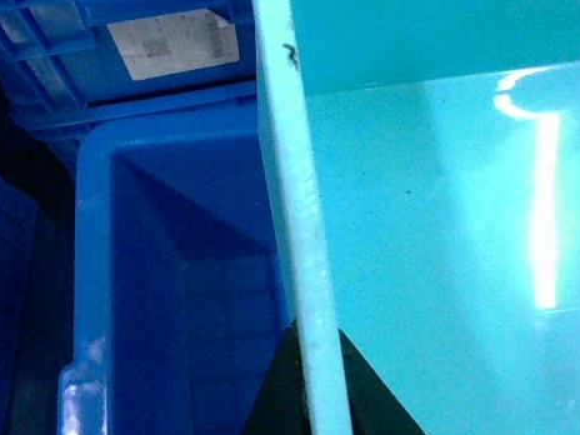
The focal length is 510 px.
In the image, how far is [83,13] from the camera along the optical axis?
34.3 centimetres

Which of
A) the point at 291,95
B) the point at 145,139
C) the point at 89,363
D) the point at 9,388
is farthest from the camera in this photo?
the point at 9,388

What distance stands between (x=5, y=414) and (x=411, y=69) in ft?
1.77

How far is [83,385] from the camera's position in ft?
0.65

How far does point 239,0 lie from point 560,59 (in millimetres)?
254

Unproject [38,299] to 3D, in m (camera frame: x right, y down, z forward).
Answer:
(-0.286, 0.093, 0.561)

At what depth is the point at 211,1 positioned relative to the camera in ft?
1.16

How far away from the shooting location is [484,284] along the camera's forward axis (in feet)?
0.52

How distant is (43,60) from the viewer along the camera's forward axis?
1.266ft

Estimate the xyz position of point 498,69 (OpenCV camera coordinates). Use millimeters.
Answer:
(67, -48, 169)

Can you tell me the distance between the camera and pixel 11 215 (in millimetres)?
537

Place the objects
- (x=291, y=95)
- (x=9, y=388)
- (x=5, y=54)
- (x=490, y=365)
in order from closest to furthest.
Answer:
(x=291, y=95) < (x=490, y=365) < (x=5, y=54) < (x=9, y=388)

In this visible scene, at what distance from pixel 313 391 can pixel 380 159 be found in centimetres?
10.8

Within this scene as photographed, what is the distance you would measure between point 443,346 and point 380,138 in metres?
0.07

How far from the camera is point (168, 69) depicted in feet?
1.37

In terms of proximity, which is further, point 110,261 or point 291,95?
point 110,261

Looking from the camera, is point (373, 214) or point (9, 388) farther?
point (9, 388)

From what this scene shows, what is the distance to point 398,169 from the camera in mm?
164

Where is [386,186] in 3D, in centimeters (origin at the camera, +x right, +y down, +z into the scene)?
(3.1, -1.0, 16.3)

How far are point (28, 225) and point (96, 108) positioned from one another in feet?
0.70

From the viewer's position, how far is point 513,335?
0.16 meters

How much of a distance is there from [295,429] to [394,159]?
112 millimetres

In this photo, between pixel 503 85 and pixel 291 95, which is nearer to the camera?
pixel 291 95
